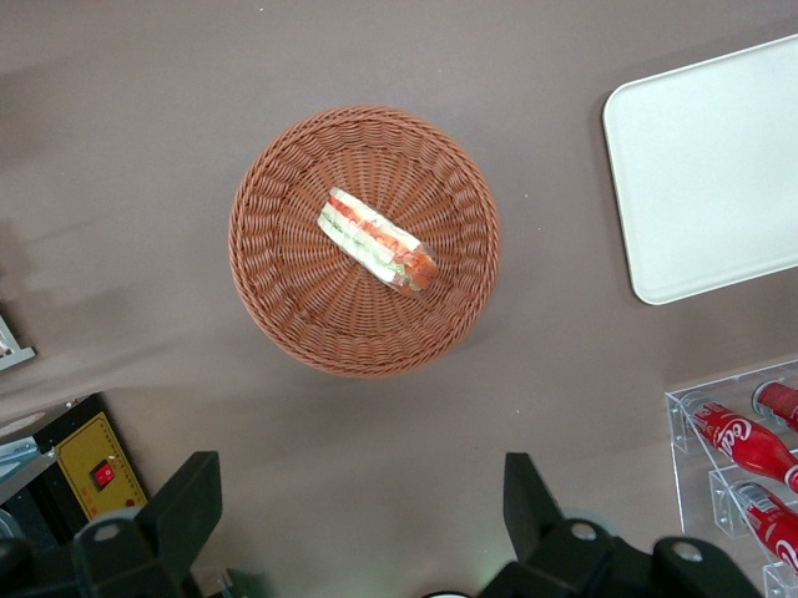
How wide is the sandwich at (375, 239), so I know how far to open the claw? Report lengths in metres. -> 0.051
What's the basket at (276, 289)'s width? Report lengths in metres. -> 0.291
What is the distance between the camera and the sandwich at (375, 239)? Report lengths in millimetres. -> 472
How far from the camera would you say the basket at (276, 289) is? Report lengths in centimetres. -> 56.2
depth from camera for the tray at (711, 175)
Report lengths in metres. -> 0.574
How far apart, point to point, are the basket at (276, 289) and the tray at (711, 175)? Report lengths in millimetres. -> 534
